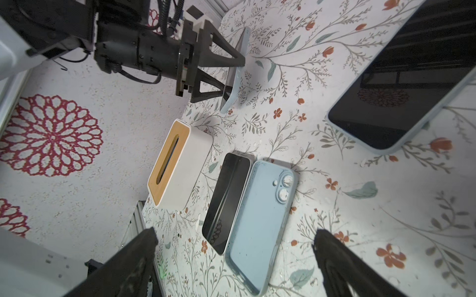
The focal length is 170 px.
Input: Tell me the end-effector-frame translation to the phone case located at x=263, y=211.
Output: 1.5 inches to the right / 3.7 inches down / 4.2 inches forward
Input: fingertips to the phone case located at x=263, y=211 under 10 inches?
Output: yep
